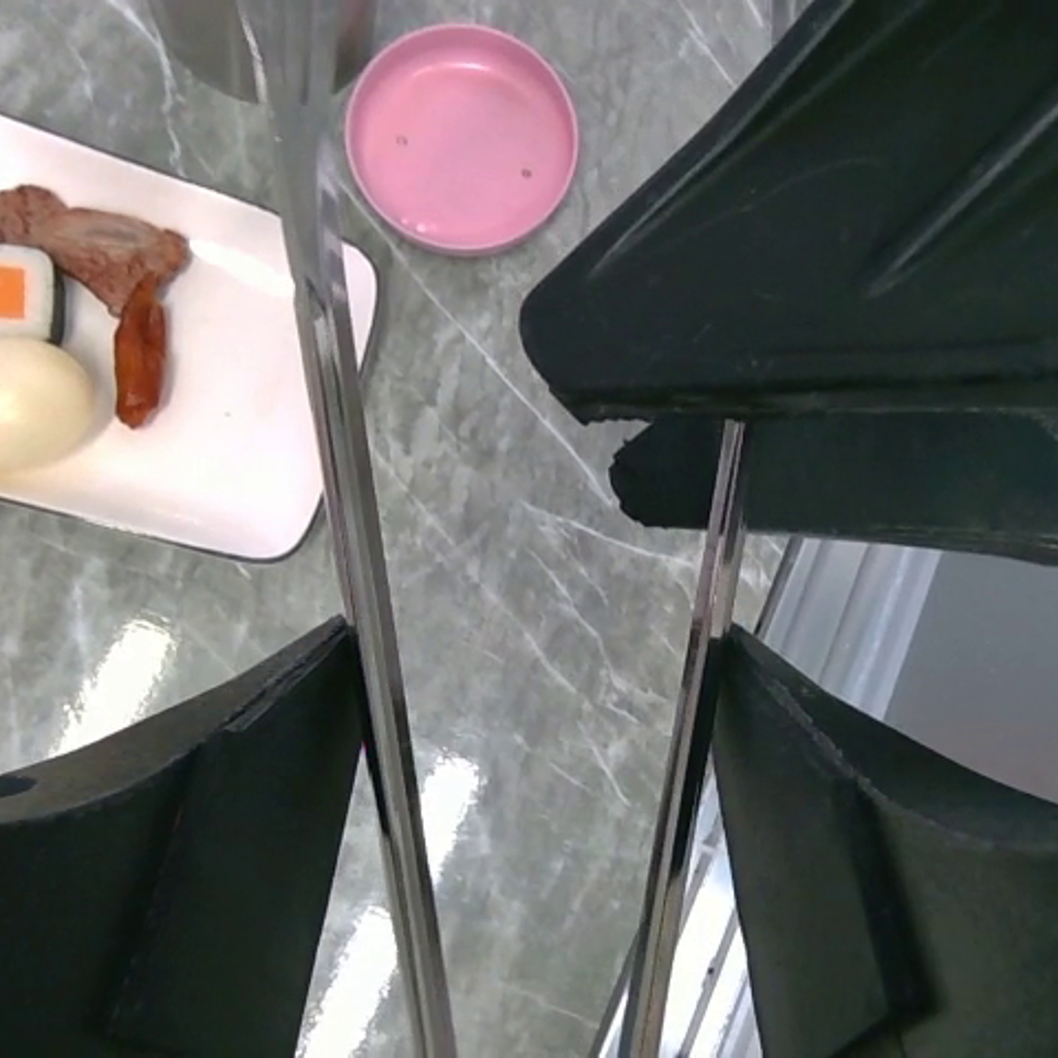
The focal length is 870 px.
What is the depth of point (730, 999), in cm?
45.0
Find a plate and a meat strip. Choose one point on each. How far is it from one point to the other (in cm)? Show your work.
Plate: at (247, 472), depth ≈ 38.5 cm
Meat strip: at (142, 355), depth ≈ 36.4 cm
Gap across the image ≈ 6.1 cm
Depth gap = 38.5 - 36.4 = 2.1 cm
Total distance = sqrt(gap across the image^2 + depth gap^2) = sqrt(6.1^2 + 2.1^2) = 6.5 cm
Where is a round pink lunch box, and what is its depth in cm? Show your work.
Location: (461, 137)
Edges: (378, 54), (546, 222)
Size in pixels = sqrt((546 - 378)^2 + (222 - 54)^2) = 238 px
Physical size ≈ 11.2 cm
Distance from the camera = focal length * physical size / size in pixels = 870 * 11.2 / 238 = 40.9 cm
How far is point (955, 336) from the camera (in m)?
0.076
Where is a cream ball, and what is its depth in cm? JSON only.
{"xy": [14, 402], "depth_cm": 32.7}
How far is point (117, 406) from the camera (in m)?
0.362
